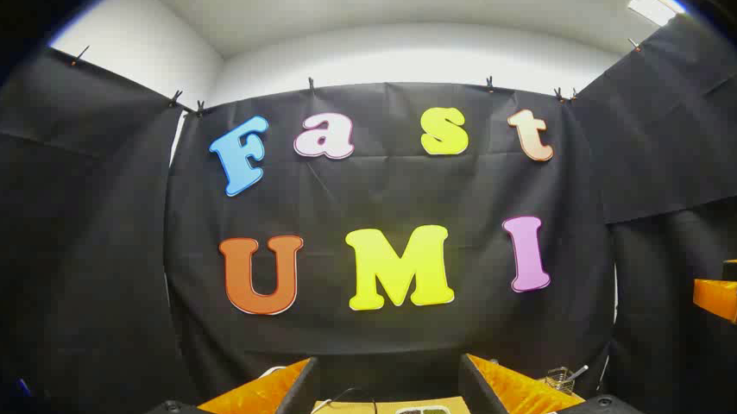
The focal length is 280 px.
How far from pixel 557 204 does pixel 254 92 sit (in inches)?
62.26

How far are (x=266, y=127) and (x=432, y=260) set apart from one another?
0.87 metres

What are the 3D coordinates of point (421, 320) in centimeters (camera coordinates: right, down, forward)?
(16.3, 40.2, 78.7)

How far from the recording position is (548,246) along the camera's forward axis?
81.2 cm

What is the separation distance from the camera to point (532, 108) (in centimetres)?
101.3

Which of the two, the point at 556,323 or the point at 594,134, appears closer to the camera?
the point at 556,323

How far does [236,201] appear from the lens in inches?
37.34

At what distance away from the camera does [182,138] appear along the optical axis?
104.4 centimetres

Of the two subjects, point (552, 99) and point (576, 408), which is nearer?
point (576, 408)

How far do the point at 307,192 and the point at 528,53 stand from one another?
148.6 cm

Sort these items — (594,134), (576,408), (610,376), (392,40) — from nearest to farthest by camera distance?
(576,408), (610,376), (594,134), (392,40)

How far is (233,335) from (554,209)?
1.26 m

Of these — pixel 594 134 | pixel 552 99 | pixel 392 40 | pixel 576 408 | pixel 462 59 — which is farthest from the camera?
pixel 392 40

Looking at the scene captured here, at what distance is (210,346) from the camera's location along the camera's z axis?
0.76 metres

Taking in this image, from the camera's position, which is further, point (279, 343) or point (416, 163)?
point (416, 163)

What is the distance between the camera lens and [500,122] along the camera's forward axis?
39.38 inches

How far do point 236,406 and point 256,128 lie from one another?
1151 millimetres

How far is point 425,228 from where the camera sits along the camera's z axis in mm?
891

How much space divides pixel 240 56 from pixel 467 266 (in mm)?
2063

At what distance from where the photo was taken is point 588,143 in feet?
3.04

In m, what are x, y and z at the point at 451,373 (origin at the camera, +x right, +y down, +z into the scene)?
(0.264, 0.609, 0.717)

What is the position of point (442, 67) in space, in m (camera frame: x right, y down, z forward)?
(0.333, -0.790, 1.166)

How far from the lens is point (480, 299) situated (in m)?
0.80
